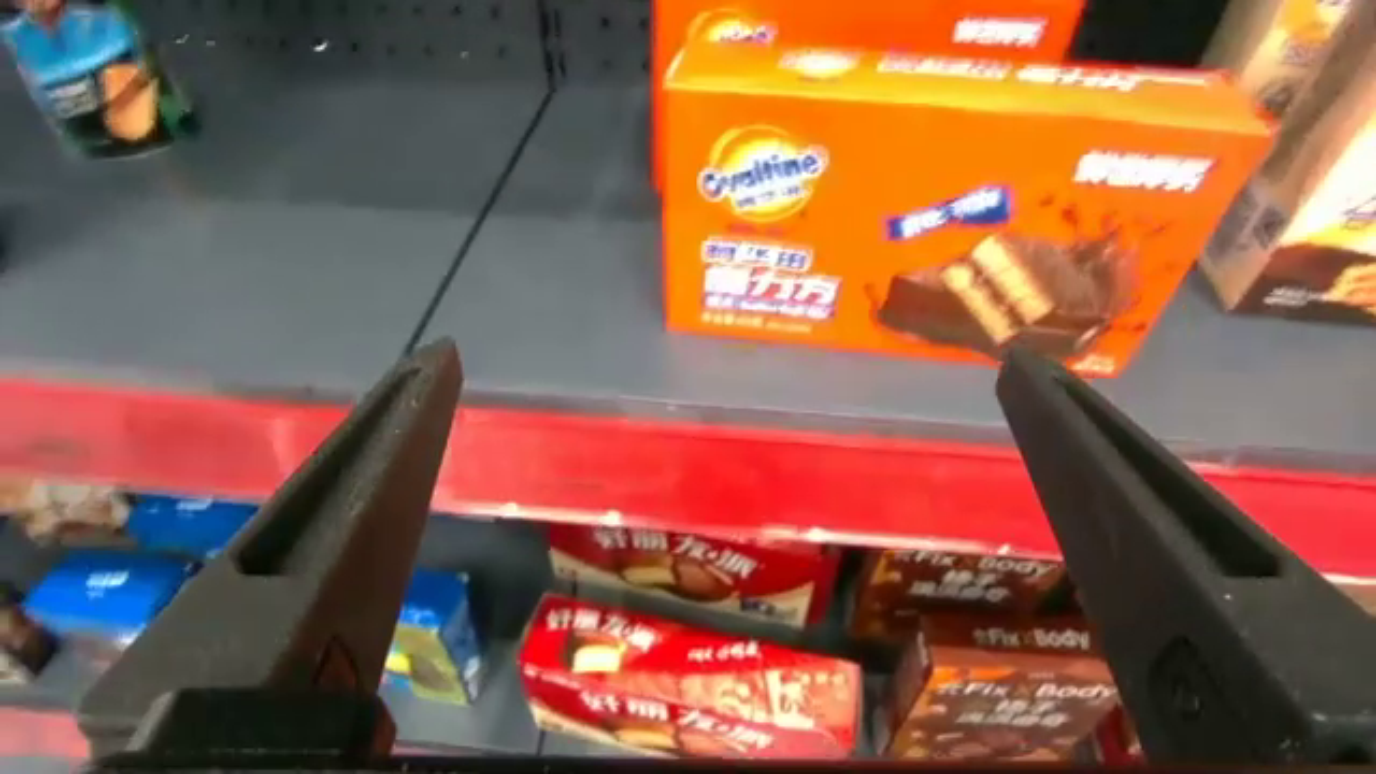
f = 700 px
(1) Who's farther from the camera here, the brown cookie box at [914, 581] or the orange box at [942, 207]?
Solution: The brown cookie box.
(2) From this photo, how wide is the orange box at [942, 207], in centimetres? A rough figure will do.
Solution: 11 centimetres.
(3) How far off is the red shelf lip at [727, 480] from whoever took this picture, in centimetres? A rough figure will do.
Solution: 26 centimetres.
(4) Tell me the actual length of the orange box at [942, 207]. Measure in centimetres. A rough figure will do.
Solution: 18 centimetres.
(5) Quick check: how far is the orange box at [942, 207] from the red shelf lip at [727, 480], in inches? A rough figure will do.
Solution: 5 inches.
